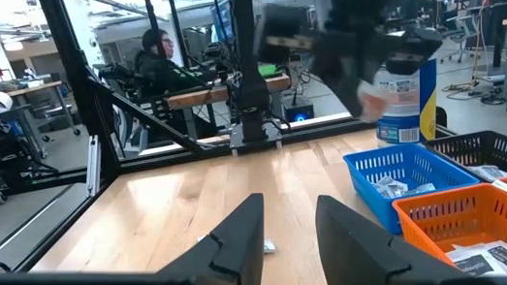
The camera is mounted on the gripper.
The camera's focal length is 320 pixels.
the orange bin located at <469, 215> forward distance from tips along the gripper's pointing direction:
9 inches
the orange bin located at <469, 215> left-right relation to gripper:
Right
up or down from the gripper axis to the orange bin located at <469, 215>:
Down
